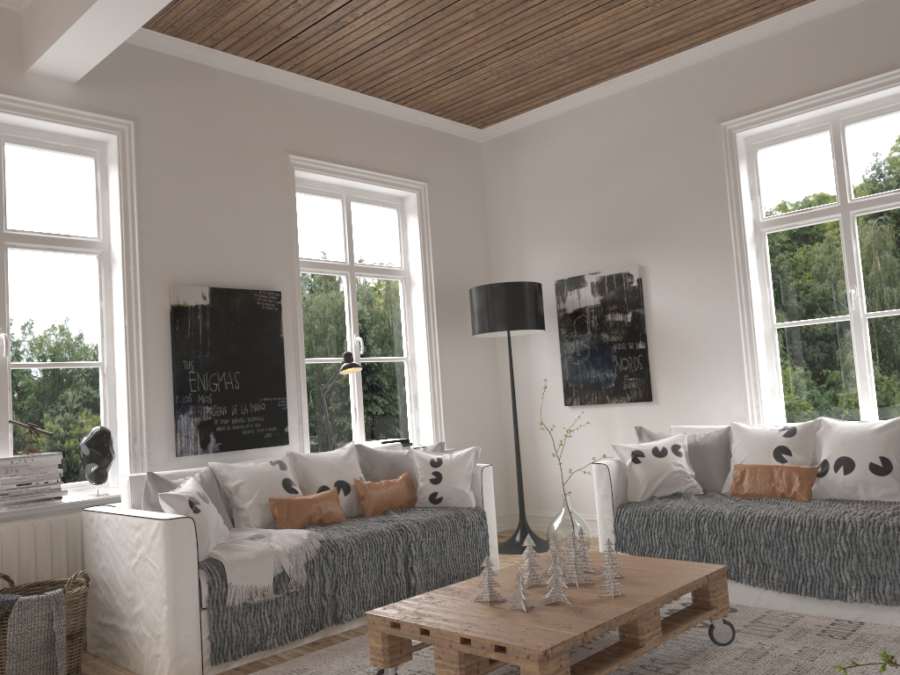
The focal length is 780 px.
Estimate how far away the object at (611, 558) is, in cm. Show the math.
Opposite edges: (608, 539), (605, 576)
Real size ≈ 14.4 cm
Size in the image = sqrt((608 - 605)^2 + (576 - 539)^2) = 37 px
Depth = focal length * real size / size in the image = 780 * 14.4 / 37 = 303.6 cm
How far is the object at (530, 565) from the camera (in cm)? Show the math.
Opposite edges: (528, 533), (545, 585)
Real size ≈ 20.7 cm
Size in the image = sqrt((545 - 528)^2 + (585 - 533)^2) = 55 px
Depth = focal length * real size / size in the image = 780 * 20.7 / 55 = 293.6 cm
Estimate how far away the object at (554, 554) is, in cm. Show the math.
Opposite edges: (550, 538), (550, 577)
Real size ≈ 15.6 cm
Size in the image = 577 - 538 = 39 px
Depth = focal length * real size / size in the image = 780 * 15.6 / 39 = 312.0 cm
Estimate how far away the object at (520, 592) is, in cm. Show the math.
Opposite edges: (518, 571), (511, 610)
Real size ≈ 13.3 cm
Size in the image = sqrt((518 - 511)^2 + (610 - 571)^2) = 40 px
Depth = focal length * real size / size in the image = 780 * 13.3 / 40 = 259.4 cm
